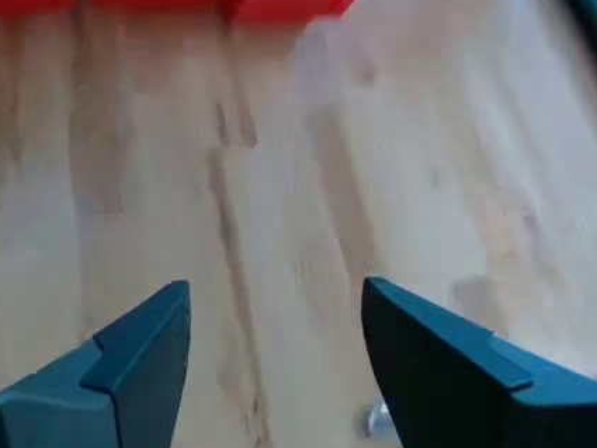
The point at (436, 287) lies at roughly 0.364 m from the camera.
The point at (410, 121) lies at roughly 0.415 m from the camera.
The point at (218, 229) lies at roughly 0.302 m from the camera.
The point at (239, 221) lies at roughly 0.311 m from the camera.
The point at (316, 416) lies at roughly 0.288 m from the camera.
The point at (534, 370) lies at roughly 0.069 m from the camera.
